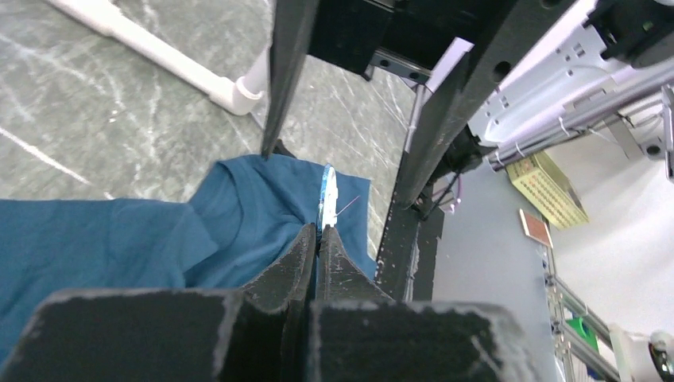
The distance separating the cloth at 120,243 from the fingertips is 23 cm.
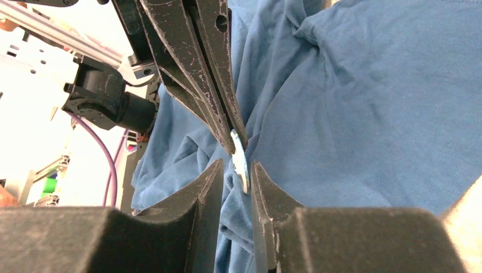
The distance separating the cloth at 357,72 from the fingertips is 16 cm.
